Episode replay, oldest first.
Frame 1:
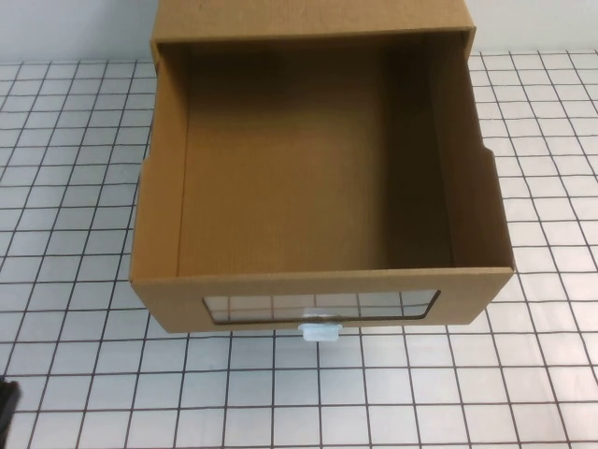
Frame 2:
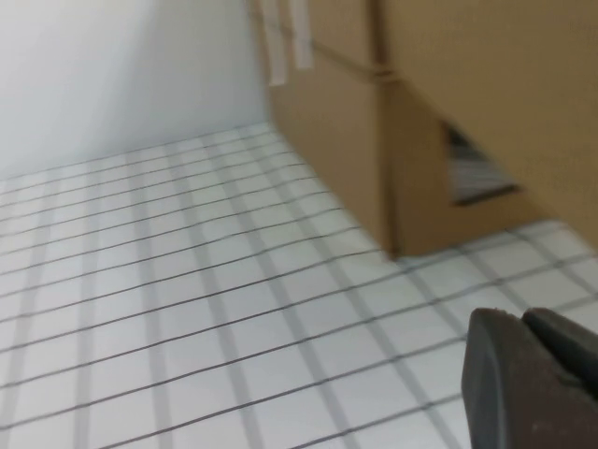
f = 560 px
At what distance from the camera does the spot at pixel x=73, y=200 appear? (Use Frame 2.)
22.1 inches.
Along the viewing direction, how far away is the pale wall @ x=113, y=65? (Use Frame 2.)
23.7 inches.
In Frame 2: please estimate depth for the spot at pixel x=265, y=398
12.2 inches.
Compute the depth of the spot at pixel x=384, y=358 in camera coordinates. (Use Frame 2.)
12.8 inches.
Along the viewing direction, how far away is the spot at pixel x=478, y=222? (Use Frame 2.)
16.6 inches.
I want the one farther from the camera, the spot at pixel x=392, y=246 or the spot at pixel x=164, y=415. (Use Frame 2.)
The spot at pixel x=392, y=246.
